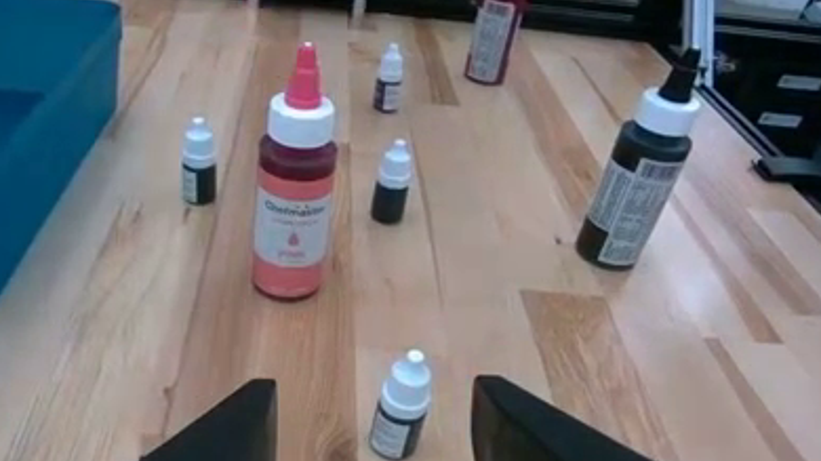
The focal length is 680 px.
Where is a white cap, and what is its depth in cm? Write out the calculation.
Location: (405, 394)
Edge pixels: (406, 352), (406, 417)
Apparent size = 417 - 352 = 65 px
Real size ~ 2.4 cm
Distance from the camera = focal length * real size / apparent size = 680 * 2.4 / 65 = 25.1 cm
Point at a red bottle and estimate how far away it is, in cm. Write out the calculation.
Location: (297, 150)
Edge pixels: (286, 298), (306, 42)
Apparent size = sqrt((306 - 286)**2 + (298 - 42)**2) = 257 px
Real size ~ 11.8 cm
Distance from the camera = focal length * real size / apparent size = 680 * 11.8 / 257 = 31.2 cm
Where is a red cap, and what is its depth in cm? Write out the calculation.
Location: (306, 85)
Edge pixels: (303, 45), (303, 108)
Apparent size = 108 - 45 = 63 px
Real size ~ 2.6 cm
Distance from the camera = focal length * real size / apparent size = 680 * 2.6 / 63 = 28.1 cm
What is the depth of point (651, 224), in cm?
36.8
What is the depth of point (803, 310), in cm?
37.4
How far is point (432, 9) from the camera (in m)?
0.709
